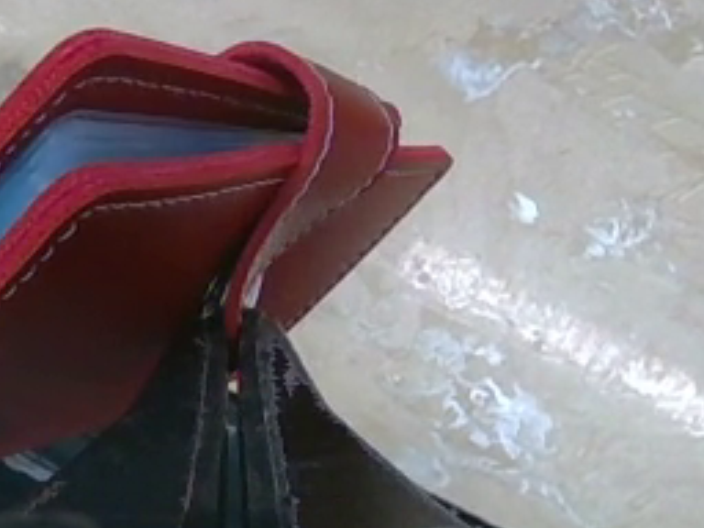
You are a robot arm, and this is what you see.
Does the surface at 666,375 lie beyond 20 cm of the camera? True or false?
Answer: true
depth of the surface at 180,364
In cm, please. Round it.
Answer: around 12 cm
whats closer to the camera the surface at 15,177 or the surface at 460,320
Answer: the surface at 15,177
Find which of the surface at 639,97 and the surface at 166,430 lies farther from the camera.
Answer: the surface at 639,97
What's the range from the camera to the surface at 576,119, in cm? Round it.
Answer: around 35 cm
